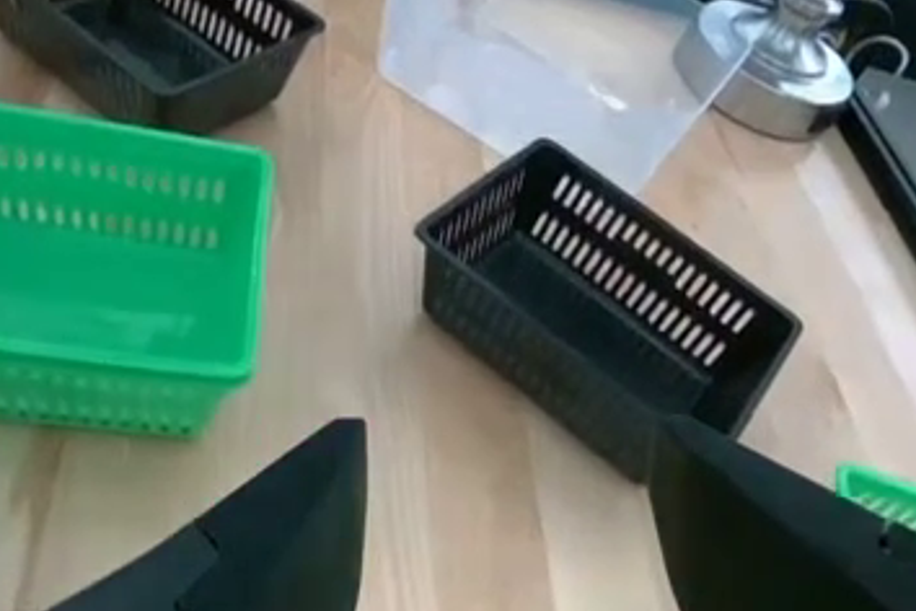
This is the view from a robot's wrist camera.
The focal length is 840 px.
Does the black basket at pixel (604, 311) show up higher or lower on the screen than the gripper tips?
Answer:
Higher.
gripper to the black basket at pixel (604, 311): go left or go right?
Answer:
right
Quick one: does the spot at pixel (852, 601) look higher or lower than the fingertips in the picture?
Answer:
Lower.
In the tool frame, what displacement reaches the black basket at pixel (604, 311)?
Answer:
Right: 7.9cm / down: 9.6cm / forward: 29.8cm.
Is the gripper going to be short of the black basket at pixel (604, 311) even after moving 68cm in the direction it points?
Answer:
No.
